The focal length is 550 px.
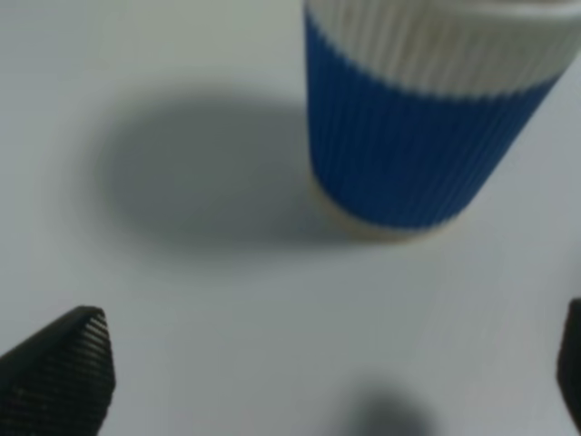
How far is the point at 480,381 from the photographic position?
17.7 centimetres

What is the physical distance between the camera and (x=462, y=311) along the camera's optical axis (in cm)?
18.9

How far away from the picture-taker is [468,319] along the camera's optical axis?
0.19 metres

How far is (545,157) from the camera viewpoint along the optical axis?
22.7 centimetres

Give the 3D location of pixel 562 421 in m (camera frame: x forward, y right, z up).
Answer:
(0.171, 0.084, -0.064)

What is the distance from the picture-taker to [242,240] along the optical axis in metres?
0.20

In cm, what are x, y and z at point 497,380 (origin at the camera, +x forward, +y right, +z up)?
(17.7, 6.6, -5.2)

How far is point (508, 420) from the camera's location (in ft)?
0.56

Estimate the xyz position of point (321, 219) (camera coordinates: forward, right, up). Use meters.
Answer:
(0.206, 0.012, -0.002)

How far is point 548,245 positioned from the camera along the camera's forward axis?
0.20 meters

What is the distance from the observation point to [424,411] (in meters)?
0.17

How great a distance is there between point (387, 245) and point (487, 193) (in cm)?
4.8

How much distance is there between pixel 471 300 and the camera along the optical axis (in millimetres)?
192
